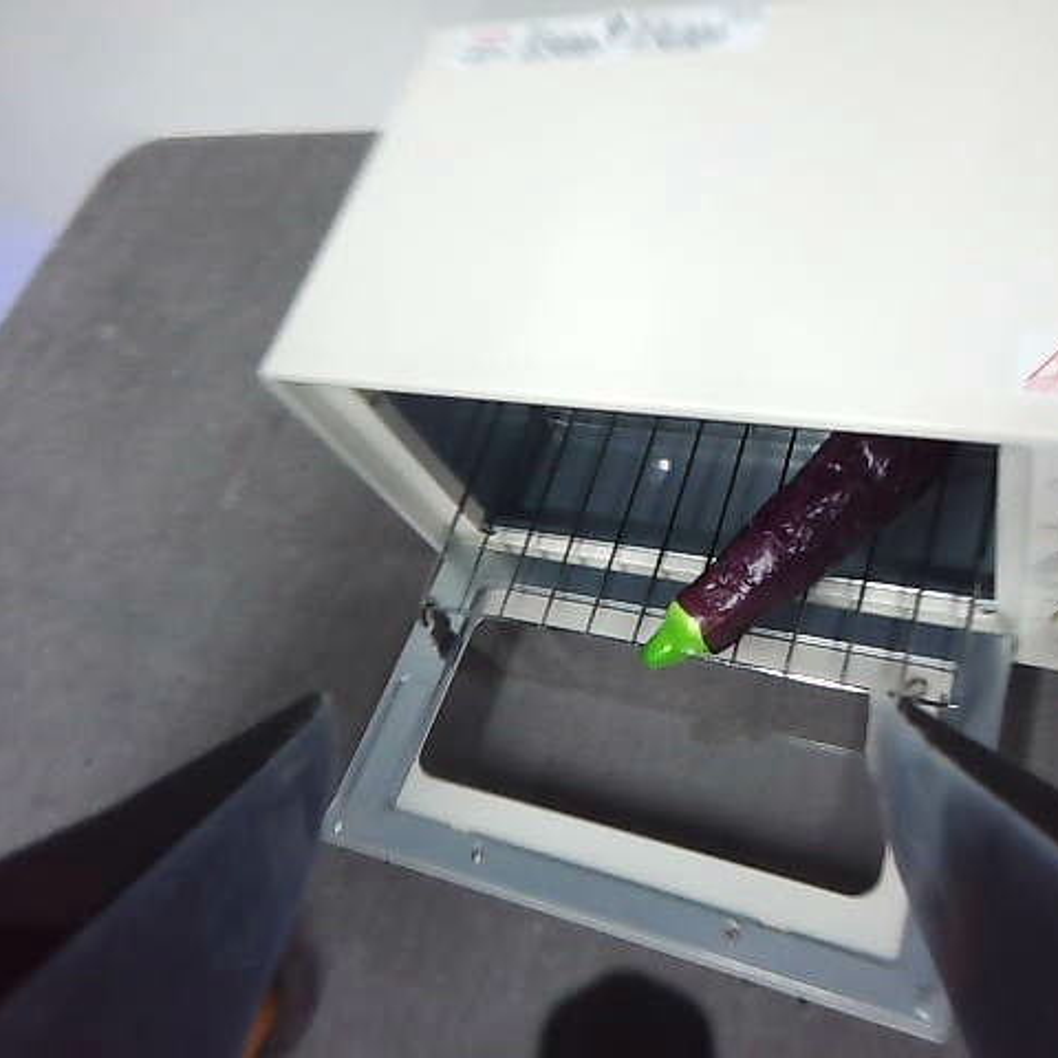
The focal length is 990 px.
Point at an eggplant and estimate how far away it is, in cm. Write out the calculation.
Pixel: (799, 541)
Opposite edges: (761, 510), (819, 578)
Size in pixels = √((819 − 761)² + (578 − 510)²) = 89 px
True size ≈ 3.7 cm
Distance from the camera = focal length × true size / size in pixels = 990 × 3.7 / 89 = 41.2 cm
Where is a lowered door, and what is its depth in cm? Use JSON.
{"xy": [629, 847], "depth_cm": 43.1}
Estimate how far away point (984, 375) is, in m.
0.300
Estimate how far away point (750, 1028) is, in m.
0.422
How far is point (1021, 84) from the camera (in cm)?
35.0
